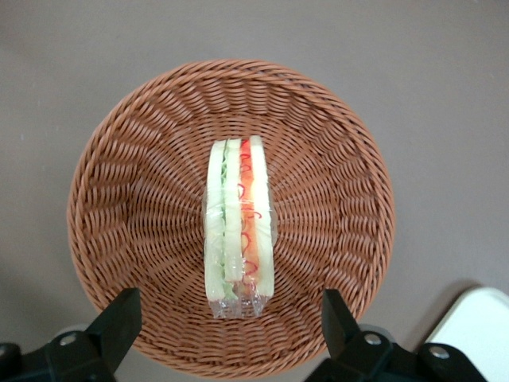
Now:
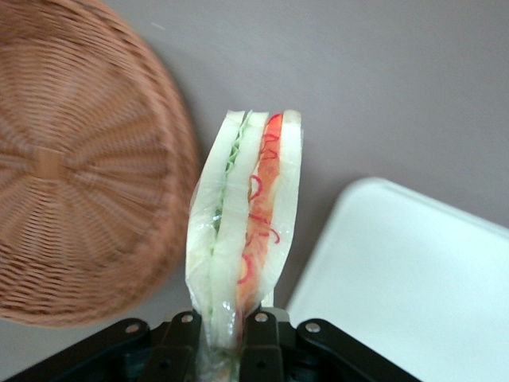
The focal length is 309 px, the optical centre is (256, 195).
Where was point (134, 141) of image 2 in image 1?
[314, 217]
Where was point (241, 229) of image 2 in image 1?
moved
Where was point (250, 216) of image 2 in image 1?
moved
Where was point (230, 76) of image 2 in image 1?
[399, 182]
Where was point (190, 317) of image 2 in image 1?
on the gripper
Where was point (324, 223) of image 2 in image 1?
[439, 314]
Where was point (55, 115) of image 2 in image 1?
hidden
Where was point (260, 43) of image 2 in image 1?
[428, 163]
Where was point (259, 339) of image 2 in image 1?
on the gripper
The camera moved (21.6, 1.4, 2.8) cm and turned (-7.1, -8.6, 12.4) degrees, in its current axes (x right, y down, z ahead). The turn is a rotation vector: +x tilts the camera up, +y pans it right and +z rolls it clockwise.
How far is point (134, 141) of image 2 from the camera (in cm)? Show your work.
Match in image 1: (314, 217)
Lens distortion: small
With the camera's turn undone = (314, 217) rotated by (7.1, 8.6, -12.4) degrees = (363, 160)
Shift in x = 363 − 134 = 229 px
Pixels from centre = 363 − 256 = 107 px
Depth = (focal length × move right − pixels from centre × move ahead) ÷ shift = (309 × 21.6 − 107 × 2.8) ÷ 229 = (6674.4 − 299.6) ÷ 229 = 6374.8 ÷ 229 = 27.8 cm
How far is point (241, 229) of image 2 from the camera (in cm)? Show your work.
Match in image 1: it moved, so can't triangulate
Depth by eye ≈ 13.4 cm
